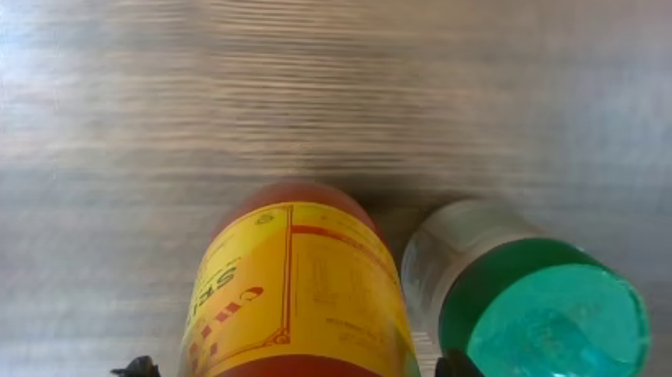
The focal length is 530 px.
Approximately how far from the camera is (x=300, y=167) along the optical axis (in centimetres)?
23.6

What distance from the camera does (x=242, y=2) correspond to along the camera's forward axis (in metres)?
0.22

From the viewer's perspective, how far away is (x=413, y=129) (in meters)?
0.24

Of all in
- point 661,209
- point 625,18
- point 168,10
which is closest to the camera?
point 168,10

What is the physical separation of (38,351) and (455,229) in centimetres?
20.1

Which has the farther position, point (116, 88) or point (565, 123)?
point (565, 123)

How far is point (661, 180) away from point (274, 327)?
24.0 centimetres

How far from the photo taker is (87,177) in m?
0.23

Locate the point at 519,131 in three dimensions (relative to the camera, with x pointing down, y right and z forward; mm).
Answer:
(-26, 83, 244)

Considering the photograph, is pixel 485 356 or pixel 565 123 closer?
pixel 485 356

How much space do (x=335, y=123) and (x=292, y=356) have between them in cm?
16.3

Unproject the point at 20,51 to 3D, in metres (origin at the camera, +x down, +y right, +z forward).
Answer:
(-0.056, -0.130, 0.212)

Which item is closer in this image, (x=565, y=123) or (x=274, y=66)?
(x=274, y=66)

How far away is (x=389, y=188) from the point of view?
0.24 m

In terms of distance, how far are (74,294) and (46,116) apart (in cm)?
8.2

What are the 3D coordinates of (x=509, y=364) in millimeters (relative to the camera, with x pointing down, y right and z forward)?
(58, 57, 175)

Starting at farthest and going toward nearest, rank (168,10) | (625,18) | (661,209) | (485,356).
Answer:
(661,209) > (625,18) > (168,10) > (485,356)

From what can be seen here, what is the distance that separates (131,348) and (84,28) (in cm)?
14.6

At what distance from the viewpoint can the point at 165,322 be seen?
0.810 feet

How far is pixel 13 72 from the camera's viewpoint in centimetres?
21.3

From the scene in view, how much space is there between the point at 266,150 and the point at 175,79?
0.161ft

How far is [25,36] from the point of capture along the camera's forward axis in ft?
0.69

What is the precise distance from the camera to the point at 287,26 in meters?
0.22
